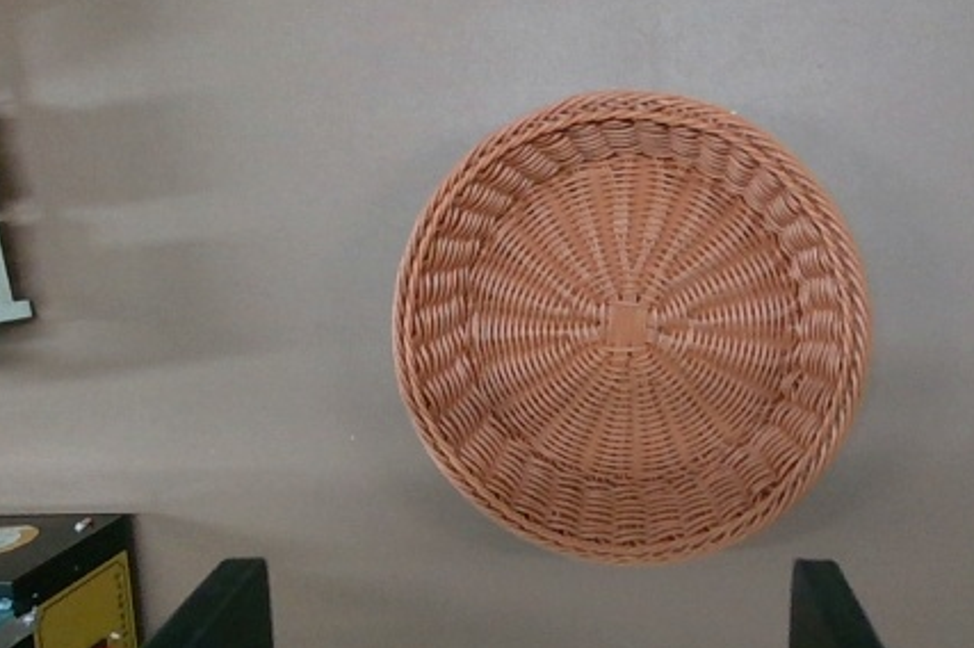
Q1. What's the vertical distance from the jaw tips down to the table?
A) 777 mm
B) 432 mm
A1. B

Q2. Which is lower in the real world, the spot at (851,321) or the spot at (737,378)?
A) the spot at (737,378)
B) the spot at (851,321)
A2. A

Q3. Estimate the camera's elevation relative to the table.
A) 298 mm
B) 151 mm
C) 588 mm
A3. C

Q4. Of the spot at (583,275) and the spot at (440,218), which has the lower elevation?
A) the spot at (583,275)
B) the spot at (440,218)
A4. A

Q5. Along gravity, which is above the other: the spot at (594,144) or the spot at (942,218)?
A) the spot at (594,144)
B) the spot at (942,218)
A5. A

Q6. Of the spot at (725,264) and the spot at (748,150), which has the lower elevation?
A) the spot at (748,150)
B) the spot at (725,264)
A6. B

